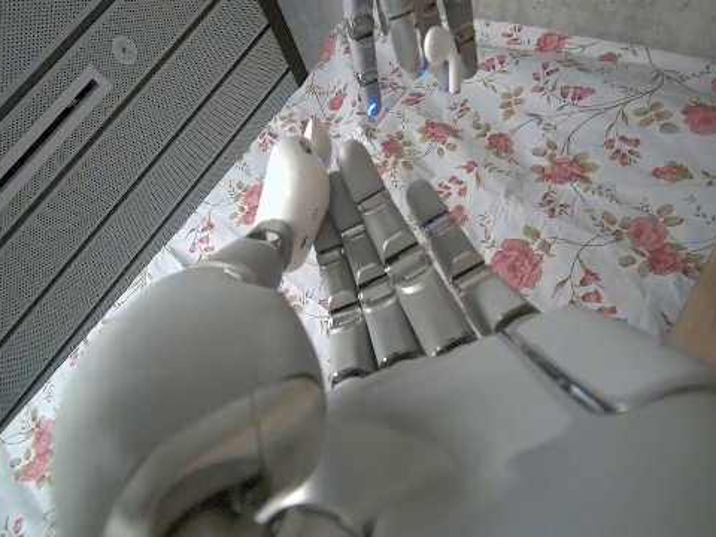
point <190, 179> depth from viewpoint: 145 cm
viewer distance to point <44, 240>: 116 cm
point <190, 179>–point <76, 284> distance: 57 cm
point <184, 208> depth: 149 cm
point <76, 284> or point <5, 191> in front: point <5, 191>
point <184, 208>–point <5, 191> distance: 55 cm
